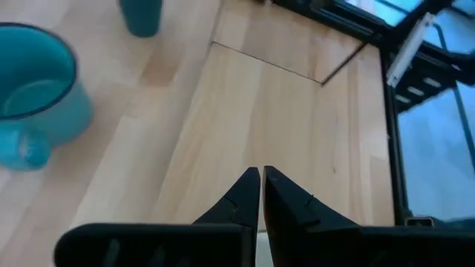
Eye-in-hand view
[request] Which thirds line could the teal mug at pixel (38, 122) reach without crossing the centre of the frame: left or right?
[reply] left
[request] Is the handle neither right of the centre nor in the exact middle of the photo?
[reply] yes
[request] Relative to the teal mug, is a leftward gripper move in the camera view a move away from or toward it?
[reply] toward
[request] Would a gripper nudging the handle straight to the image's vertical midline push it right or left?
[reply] right
